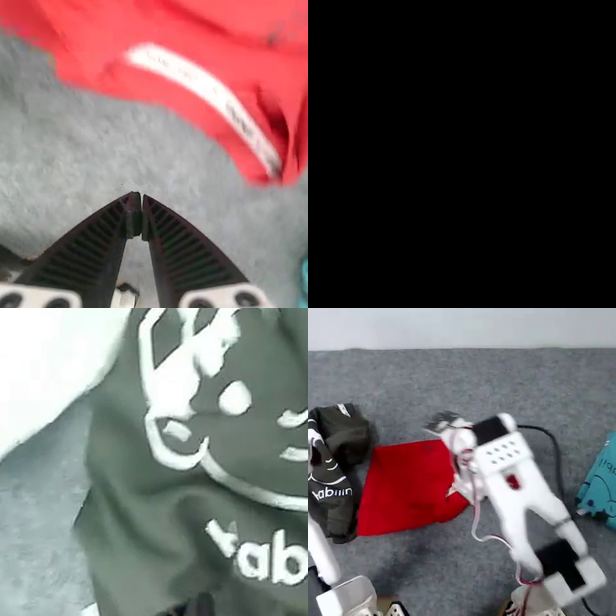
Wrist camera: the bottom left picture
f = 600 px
### Determine whether the surface at column 107, row 342 is located at a distance greater than 0.1 meters from the camera. (yes/no)
Yes.

### How distant is the surface at column 275, row 373 from the surface at column 195, row 499 (m)?
0.054 meters.

### Depth-wise, the surface at column 191, row 475 or the surface at column 40, row 544: which comes first?
The surface at column 191, row 475.

### What's the distance from my viewpoint to the surface at column 275, row 373 (m)?
0.201 meters.

### For this image, determine the depth of the surface at column 195, row 499. In m, please.
0.219 meters.

### Could you estimate how far the surface at column 111, row 590 is from the camera (m)?
0.241 meters.

### In the actual world, the surface at column 132, row 367 is how far from the surface at column 111, row 590 (m)?
0.087 meters.

### Estimate how far from the lens the surface at column 132, row 367 is. In m, please.
0.228 meters.

